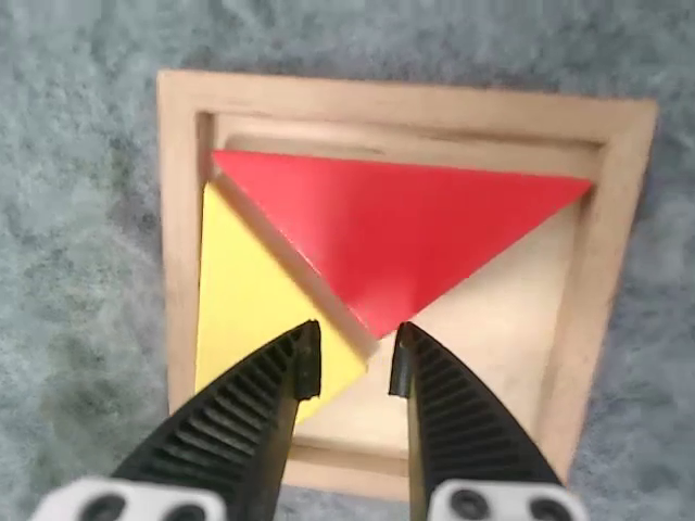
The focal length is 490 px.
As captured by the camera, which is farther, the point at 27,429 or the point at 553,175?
the point at 27,429

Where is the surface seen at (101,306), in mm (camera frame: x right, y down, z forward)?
(-82, 18, 169)

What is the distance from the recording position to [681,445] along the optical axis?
0.151m

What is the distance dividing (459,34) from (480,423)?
0.095 meters

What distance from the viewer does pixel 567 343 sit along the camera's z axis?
0.140 meters

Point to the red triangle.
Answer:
(402, 233)

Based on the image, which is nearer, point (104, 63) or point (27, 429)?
point (104, 63)

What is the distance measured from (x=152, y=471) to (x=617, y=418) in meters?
0.137

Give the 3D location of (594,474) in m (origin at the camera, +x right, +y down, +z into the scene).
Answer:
(0.081, 0.071, 0.159)

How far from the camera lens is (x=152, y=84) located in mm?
143

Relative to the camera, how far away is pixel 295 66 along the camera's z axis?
136 millimetres

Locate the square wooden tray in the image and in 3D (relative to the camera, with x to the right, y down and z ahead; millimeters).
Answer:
[178,238], at (-49, -5, 150)

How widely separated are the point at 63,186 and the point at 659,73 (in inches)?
6.79

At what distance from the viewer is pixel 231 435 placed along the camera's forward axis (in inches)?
3.50

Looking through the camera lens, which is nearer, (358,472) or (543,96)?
(543,96)

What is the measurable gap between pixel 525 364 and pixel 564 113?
0.073 metres

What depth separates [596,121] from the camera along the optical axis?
122 mm

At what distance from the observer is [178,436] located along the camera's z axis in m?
0.087

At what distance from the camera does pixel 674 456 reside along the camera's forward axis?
6.02 inches
